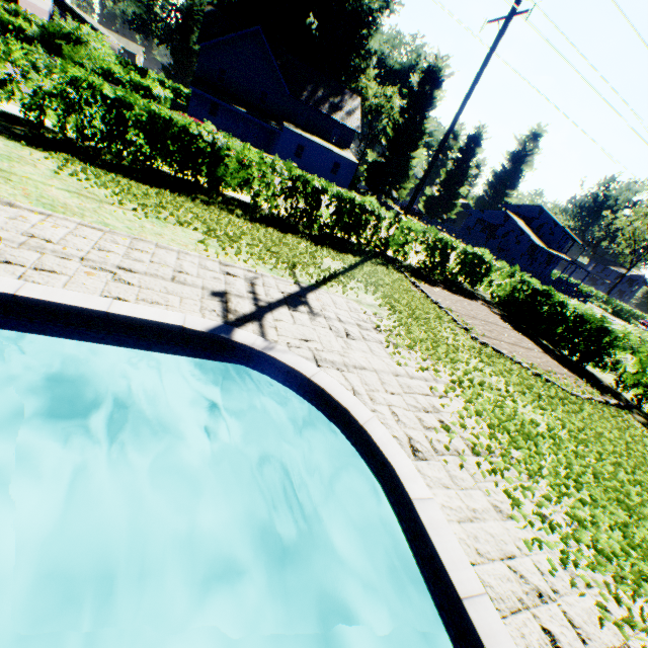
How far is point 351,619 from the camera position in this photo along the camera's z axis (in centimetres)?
381

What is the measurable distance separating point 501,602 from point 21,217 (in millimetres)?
7489

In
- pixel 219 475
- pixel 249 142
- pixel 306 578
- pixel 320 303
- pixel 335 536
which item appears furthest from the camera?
pixel 249 142

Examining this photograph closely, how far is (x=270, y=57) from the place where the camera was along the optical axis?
1463 inches

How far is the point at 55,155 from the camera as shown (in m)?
7.42

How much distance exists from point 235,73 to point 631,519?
4750 centimetres

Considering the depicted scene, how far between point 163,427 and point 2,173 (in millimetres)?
5395

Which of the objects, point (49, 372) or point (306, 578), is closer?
point (49, 372)

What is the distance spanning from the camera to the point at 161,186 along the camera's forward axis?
29.5 ft

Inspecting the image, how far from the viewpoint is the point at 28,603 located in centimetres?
368

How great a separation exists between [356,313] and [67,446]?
17.9 ft

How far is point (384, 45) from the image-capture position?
71.1 metres

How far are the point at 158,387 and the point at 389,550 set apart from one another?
361 cm

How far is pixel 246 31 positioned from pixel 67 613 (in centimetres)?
4733

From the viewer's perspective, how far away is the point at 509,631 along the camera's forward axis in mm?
2627

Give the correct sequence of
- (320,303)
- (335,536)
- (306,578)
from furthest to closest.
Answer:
(320,303)
(306,578)
(335,536)

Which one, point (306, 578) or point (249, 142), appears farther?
point (249, 142)

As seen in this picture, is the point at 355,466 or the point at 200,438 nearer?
the point at 355,466

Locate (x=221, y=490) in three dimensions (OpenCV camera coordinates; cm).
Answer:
(-182, 295, 574)

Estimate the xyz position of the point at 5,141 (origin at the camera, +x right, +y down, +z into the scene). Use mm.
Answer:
(-6995, -4015, 7117)

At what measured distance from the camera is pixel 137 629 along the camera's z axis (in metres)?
3.84

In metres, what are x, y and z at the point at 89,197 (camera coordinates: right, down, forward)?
(-4.65, -2.50, 6.42)

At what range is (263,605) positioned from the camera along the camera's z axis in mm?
4527
